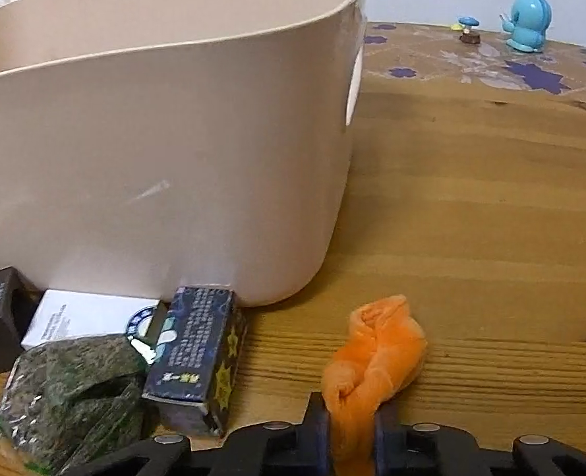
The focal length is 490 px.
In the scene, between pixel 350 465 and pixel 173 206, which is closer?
pixel 350 465

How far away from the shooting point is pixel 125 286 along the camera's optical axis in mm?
196

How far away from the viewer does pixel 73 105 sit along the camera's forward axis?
0.136 m

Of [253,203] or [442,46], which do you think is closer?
[253,203]

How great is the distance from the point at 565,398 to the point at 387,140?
20.6 centimetres

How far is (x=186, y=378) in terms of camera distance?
0.156 meters

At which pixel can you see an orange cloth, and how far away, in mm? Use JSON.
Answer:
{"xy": [372, 371], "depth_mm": 135}

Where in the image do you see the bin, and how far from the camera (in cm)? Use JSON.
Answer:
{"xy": [125, 147], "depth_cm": 14.6}

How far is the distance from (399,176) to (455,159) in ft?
0.145

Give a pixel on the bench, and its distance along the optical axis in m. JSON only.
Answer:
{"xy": [554, 292], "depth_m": 0.204}

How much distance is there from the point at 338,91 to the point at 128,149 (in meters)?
0.072

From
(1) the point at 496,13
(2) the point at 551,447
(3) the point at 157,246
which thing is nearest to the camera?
(2) the point at 551,447

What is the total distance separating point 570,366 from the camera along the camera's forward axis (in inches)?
6.78

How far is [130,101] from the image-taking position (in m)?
0.134

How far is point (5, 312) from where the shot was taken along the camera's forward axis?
179mm

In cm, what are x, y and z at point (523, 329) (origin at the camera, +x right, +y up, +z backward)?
(9.7, -3.8, -18.9)

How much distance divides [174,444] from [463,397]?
0.120m

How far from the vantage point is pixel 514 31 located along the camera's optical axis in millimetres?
472

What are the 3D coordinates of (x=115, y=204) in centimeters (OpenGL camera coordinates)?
(-6.2, 1.2, -16.4)

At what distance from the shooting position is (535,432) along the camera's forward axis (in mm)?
152
